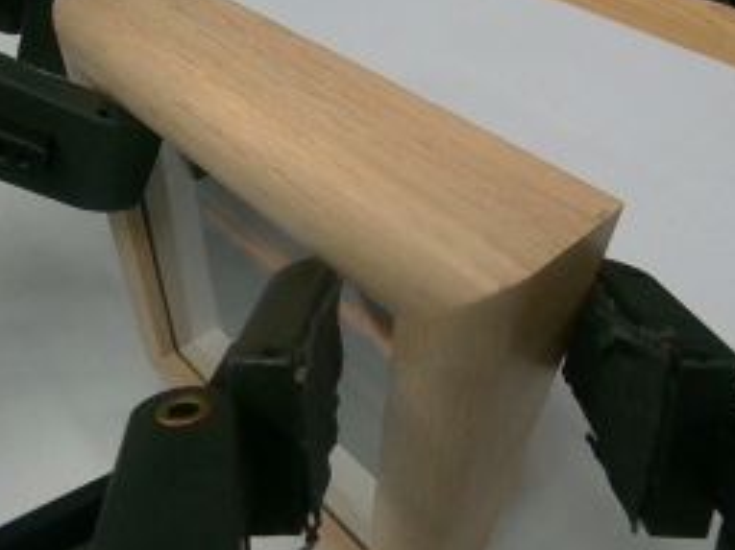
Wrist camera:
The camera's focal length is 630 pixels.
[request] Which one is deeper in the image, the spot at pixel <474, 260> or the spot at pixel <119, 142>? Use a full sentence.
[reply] Between the spot at pixel <474, 260> and the spot at pixel <119, 142>, the one that lies farther from the camera is the spot at pixel <119, 142>.
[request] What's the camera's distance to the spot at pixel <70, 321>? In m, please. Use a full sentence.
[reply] The photo places the spot at pixel <70, 321> at a depth of 0.23 m.
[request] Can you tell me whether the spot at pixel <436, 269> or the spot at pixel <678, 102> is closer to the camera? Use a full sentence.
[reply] In the depth comparison of the spot at pixel <436, 269> and the spot at pixel <678, 102>, the closer one is the spot at pixel <436, 269>.
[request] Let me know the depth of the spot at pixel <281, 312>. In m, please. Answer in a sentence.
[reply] The distance between the camera and the spot at pixel <281, 312> comes out to 0.08 m.
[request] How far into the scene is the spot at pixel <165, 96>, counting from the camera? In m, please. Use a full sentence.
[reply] The scene depth at the spot at pixel <165, 96> is 0.10 m.
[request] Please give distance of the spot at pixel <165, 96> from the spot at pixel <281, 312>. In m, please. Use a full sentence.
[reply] Measured in 3D, the distance from the spot at pixel <165, 96> to the spot at pixel <281, 312> is 0.04 m.
